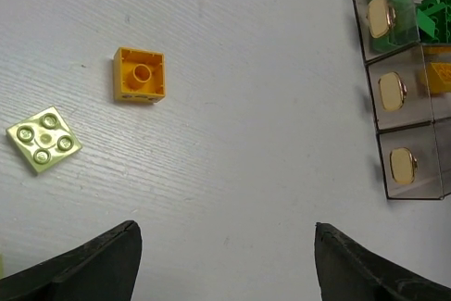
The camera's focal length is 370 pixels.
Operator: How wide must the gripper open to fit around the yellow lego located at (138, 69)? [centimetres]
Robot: 3.5
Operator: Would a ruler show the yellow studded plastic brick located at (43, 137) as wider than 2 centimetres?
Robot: yep
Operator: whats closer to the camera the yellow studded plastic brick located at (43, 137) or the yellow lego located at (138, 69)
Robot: yellow studded plastic brick
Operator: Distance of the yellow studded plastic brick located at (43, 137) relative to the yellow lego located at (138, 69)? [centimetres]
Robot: 8.1
